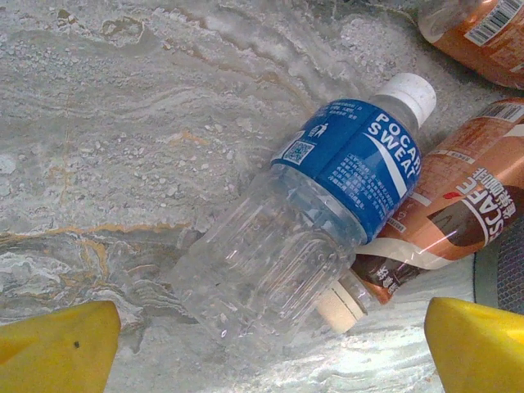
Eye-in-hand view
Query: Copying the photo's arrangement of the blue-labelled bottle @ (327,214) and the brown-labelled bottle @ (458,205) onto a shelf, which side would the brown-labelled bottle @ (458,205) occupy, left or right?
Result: right
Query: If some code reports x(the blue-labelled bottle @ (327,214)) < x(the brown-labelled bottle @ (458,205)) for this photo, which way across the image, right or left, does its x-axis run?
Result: right
